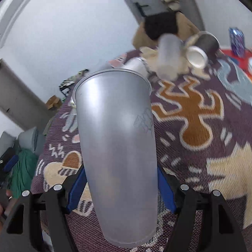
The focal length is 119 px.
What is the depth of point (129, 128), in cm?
9.2
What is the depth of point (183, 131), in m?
0.181
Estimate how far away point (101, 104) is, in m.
0.092
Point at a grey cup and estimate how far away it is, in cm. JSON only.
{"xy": [117, 139], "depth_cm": 8.9}
